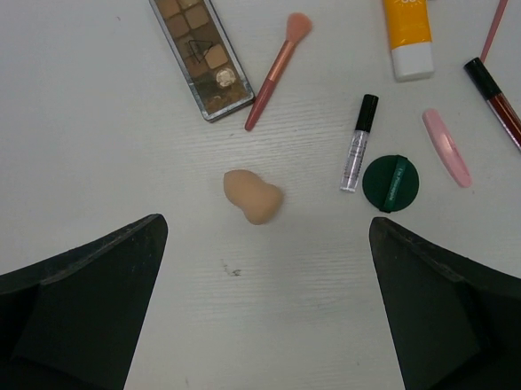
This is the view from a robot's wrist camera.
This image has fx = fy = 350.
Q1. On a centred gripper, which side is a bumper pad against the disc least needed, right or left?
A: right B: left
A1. B: left

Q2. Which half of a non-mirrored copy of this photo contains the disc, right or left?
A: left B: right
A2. B: right

